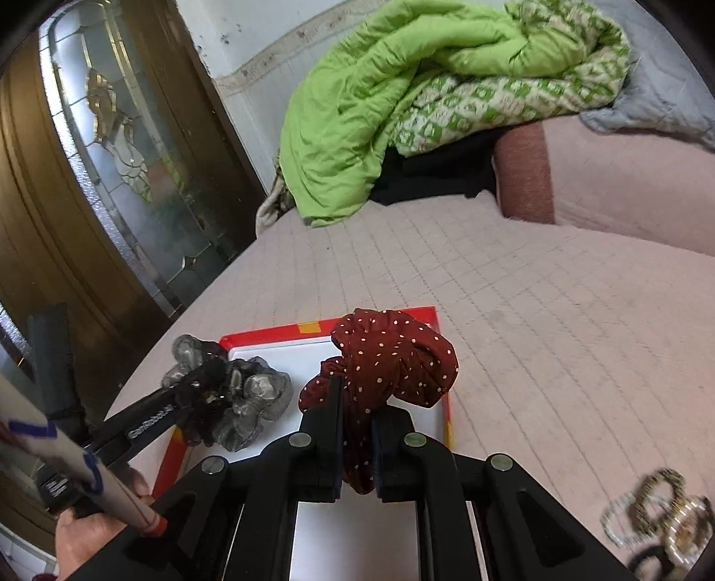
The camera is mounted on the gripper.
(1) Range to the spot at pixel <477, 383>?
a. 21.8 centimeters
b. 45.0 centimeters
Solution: a
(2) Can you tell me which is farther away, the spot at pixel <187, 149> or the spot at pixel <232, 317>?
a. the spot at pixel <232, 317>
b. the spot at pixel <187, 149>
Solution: b
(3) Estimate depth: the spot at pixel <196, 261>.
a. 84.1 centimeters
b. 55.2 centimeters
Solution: a
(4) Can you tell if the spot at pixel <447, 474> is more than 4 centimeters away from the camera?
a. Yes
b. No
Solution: a
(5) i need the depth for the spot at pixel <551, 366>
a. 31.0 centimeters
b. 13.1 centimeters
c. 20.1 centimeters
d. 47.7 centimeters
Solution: c
